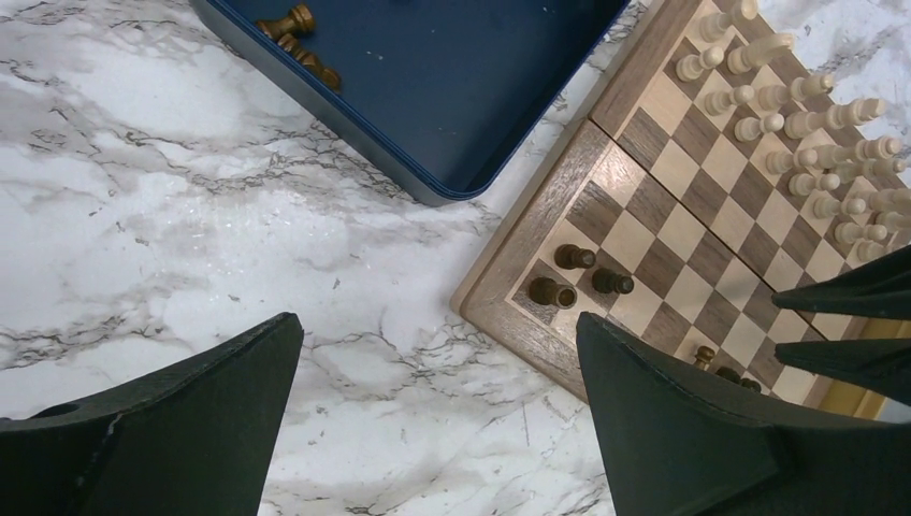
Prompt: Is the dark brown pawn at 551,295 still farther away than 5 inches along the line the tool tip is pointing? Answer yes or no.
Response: no

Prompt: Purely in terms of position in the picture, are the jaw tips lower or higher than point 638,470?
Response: higher

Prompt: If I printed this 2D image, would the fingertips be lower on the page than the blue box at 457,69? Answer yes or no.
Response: yes

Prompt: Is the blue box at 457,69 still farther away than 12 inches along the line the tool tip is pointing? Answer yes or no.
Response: no

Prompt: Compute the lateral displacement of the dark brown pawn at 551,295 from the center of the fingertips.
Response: 5.9 centimeters right

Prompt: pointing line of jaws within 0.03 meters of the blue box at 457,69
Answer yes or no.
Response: yes

